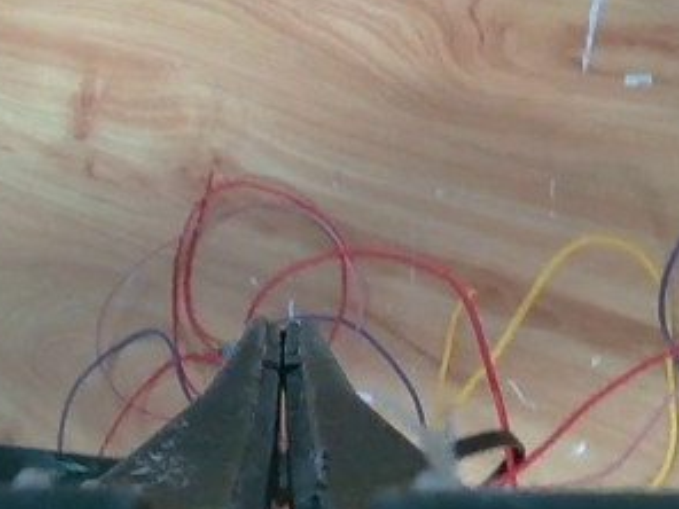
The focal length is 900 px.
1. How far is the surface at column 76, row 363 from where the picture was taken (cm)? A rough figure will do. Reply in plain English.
The surface at column 76, row 363 appears at a camera distance of 42 centimeters.
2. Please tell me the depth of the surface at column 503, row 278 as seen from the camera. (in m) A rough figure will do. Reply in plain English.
Looking through the camera, the surface at column 503, row 278 is about 0.33 meters away.
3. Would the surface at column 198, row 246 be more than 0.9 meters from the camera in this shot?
no
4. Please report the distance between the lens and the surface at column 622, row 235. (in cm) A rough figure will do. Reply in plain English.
The z-distance from the camera to the surface at column 622, row 235 is 31 centimeters.
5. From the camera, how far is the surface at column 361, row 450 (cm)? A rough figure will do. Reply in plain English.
The surface at column 361, row 450 sits 9 centimeters from the camera.
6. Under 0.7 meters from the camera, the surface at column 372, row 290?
yes
